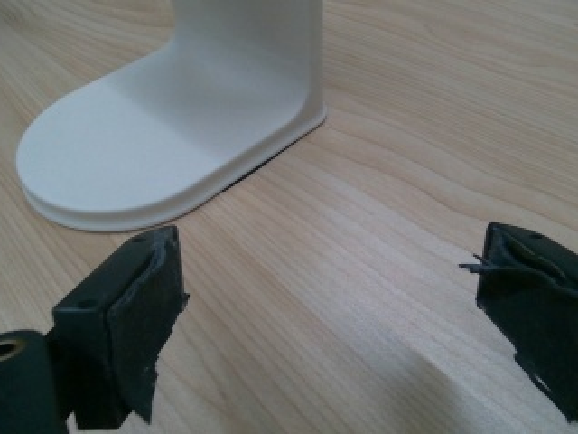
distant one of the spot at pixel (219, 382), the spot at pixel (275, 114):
the spot at pixel (275, 114)
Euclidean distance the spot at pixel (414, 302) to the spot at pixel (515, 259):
0.05 m
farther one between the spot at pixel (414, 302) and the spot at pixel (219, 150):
the spot at pixel (219, 150)
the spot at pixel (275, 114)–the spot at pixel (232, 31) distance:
0.05 m
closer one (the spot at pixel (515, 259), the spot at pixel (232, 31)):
the spot at pixel (515, 259)
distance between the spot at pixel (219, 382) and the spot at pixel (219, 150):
0.09 m
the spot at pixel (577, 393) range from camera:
0.06 m
